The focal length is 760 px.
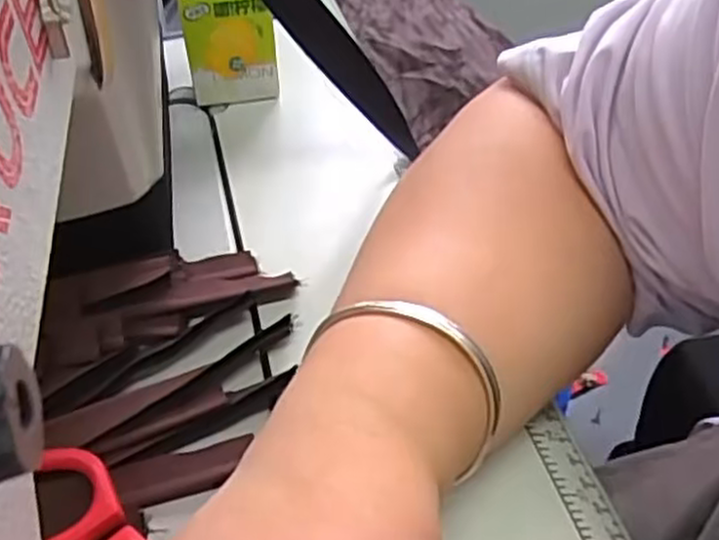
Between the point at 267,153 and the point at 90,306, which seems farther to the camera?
the point at 267,153

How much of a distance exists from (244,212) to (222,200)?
0.018m

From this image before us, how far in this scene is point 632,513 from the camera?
439 millimetres

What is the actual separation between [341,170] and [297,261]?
83mm

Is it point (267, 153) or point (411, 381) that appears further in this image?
point (267, 153)

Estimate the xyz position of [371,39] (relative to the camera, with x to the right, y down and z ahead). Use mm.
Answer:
(11, -241, 791)

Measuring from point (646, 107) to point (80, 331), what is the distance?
0.781 ft

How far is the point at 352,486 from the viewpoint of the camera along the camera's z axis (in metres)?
0.206

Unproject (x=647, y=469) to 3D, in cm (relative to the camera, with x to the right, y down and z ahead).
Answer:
(16.5, 11.5, 46.8)

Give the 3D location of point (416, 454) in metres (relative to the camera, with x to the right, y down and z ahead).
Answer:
(0.015, 0.051, 0.217)

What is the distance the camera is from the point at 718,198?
0.818ft

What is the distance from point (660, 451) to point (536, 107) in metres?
0.253

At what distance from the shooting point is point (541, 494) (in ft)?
0.938

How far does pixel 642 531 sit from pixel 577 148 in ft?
0.751

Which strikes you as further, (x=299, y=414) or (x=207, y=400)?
(x=207, y=400)

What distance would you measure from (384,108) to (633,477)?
259 mm

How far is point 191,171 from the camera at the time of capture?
16.40 inches

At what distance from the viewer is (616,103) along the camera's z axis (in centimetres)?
29.2

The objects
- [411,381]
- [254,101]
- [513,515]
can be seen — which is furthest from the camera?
[254,101]

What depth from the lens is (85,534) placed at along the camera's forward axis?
0.847 feet

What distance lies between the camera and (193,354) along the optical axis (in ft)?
1.056

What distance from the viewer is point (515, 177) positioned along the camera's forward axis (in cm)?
30.0

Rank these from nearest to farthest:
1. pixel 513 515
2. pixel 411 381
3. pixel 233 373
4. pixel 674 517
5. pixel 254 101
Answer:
1. pixel 411 381
2. pixel 513 515
3. pixel 233 373
4. pixel 674 517
5. pixel 254 101
